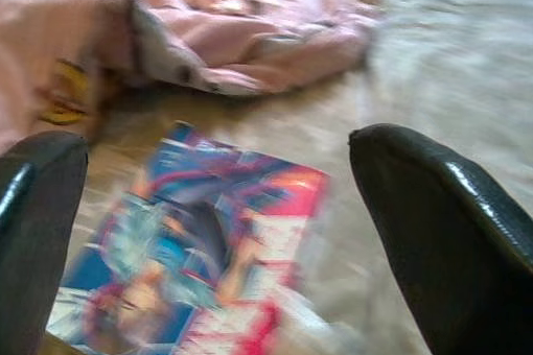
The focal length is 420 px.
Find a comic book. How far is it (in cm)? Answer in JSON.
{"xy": [164, 298], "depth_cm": 28.1}
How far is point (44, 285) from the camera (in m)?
0.078
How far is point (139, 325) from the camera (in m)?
0.269
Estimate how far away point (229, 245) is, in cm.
31.0
